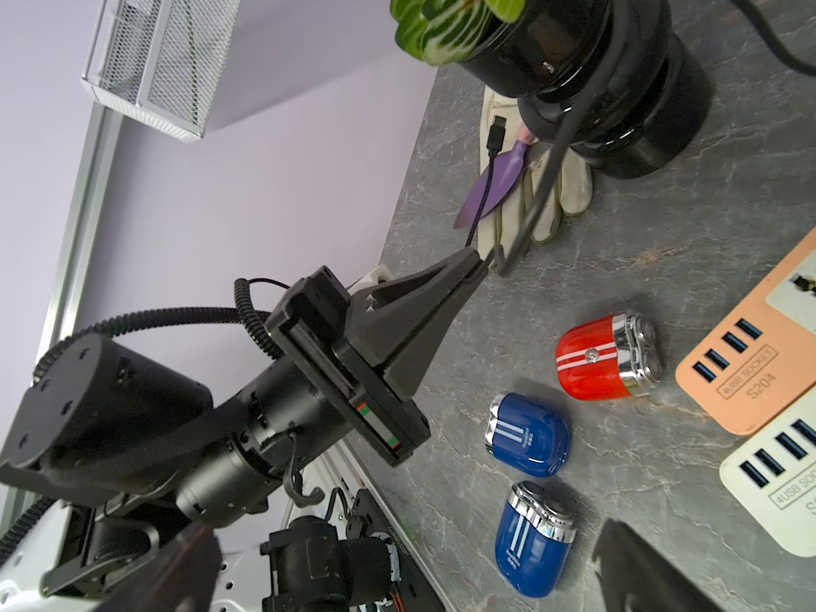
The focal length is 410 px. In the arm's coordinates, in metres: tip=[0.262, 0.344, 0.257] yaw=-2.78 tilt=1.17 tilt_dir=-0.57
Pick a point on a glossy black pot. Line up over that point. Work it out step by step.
Glossy black pot: at (539, 56)
Where the gripper would land: (743, 515)
Error right in the image ≈ -0.005 m
Error up in the image ≈ 0.224 m
Image right, in the arm's axes = (cos(yaw), sin(yaw)) = (cos(-2.78), sin(-2.78)) = (-0.935, -0.354)
Image up, in the arm's axes = (-sin(yaw), cos(yaw)) = (0.354, -0.935)
Move = error right · image right + error up · image up = -0.005 · (-0.935, -0.354) + 0.224 · (0.354, -0.935) = (0.084, -0.208) m
New position = tip + move = (0.262, 0.344) + (0.084, -0.208) = (0.346, 0.136) m
Distance to move = √(0.084² + (-0.208)²) = 0.224 m
Lined up before the move (within 0.02 m)? 0.224 ≥ 0.02, so no
